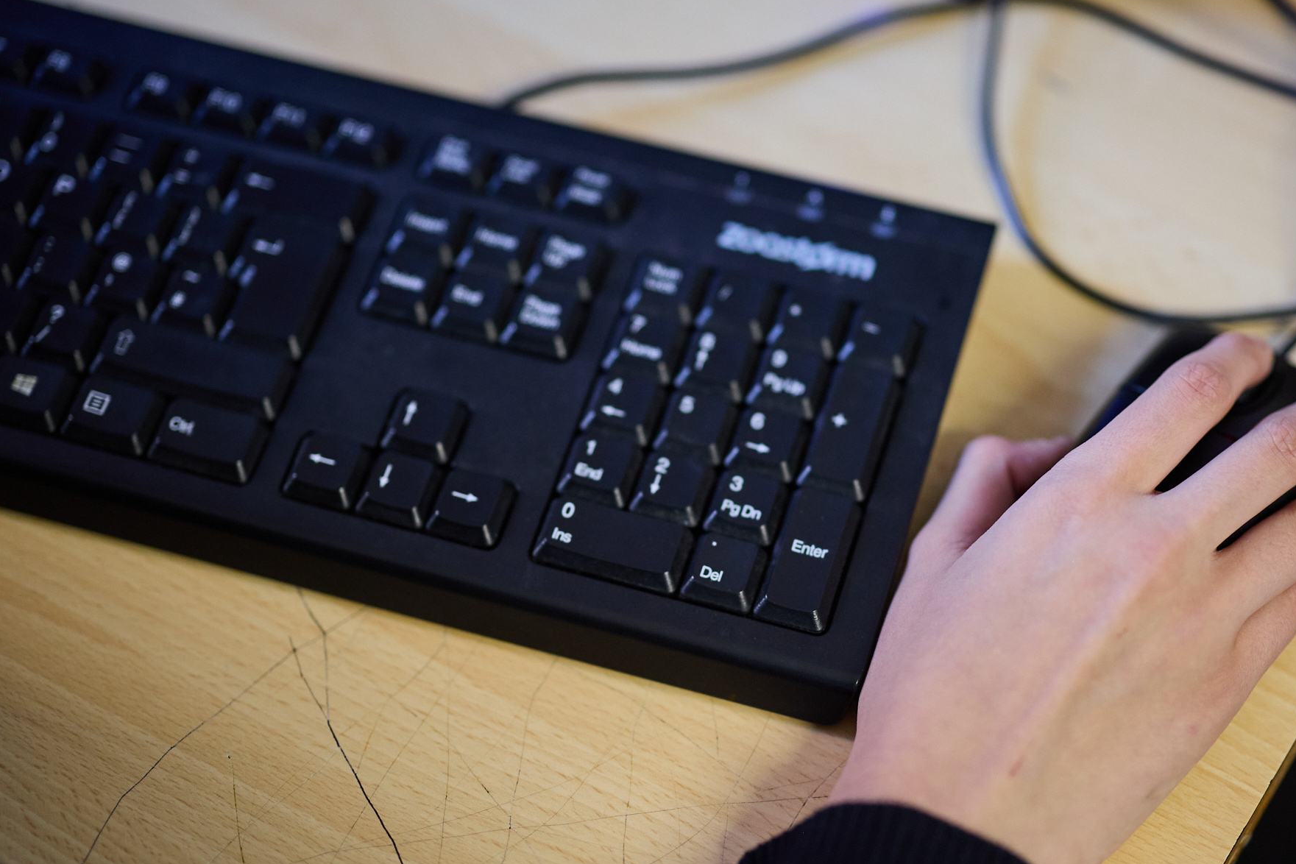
Looking through the camera, the spot at pixel (861, 413) is about 14.6 inches away.
The segment joining the black computer mouse located at (1229, 425) and the keyboard key located at (197, 366) has a length of 10.8 inches.
Comparing how far the spot at pixel (1040, 57) and the black computer mouse are from the camera, the nearer is the black computer mouse.
Along the camera's viewing axis, the keyboard key located at (197, 366) is 14.8 inches out.
The straight-line distance between the spot at pixel (861, 413) and the spot at pixel (1199, 285) is 5.1 inches.
